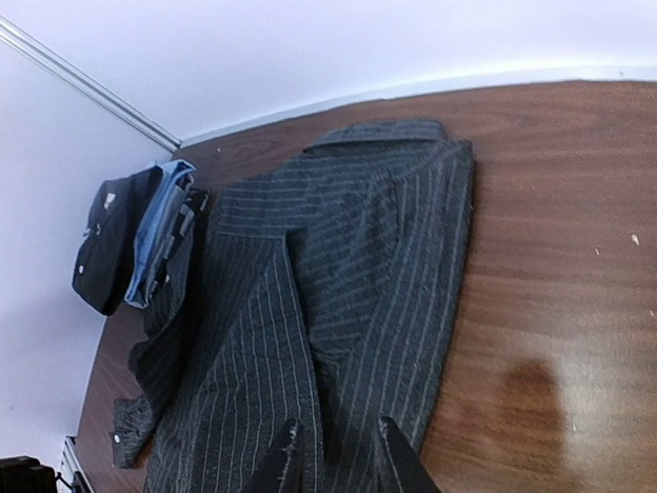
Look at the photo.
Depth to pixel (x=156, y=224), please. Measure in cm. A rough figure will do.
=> approximately 47 centimetres
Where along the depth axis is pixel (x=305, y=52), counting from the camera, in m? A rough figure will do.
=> approximately 0.40 metres
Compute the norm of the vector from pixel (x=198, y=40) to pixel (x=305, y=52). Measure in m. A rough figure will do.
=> approximately 0.16 metres
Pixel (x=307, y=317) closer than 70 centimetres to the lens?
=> yes
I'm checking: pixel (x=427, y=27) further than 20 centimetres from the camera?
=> yes
